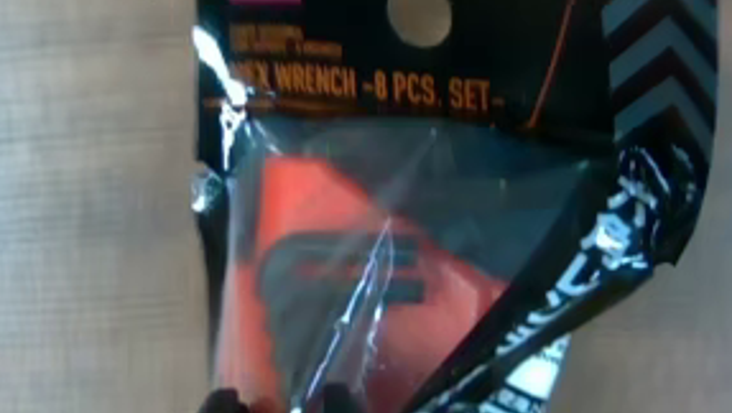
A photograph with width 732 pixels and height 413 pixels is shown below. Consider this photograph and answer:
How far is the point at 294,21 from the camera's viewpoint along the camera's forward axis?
0.363ft

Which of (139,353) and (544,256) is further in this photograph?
(139,353)

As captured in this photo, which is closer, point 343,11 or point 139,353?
point 343,11

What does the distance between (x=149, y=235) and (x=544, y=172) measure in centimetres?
6.3

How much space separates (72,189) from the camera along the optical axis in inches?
5.11

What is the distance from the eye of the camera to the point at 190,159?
132 mm

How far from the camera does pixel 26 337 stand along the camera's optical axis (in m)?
0.131

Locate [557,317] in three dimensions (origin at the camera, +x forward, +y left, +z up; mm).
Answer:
(114, -25, -14)

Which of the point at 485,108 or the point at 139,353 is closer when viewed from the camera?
the point at 485,108

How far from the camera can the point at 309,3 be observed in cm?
11.0

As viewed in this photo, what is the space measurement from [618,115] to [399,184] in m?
0.030

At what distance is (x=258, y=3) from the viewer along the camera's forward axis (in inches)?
4.37

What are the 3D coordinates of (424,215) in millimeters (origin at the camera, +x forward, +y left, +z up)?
(111, -7, -1)

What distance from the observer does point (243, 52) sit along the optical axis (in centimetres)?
11.2

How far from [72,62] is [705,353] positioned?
114 mm

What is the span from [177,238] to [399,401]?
4.6 cm

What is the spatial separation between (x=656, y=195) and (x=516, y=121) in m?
0.020

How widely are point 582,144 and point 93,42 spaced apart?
3.01 inches

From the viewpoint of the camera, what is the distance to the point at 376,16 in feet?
0.362

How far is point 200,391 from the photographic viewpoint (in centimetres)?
13.5

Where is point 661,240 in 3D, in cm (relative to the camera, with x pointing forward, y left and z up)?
(11.3, -3.8, -0.4)
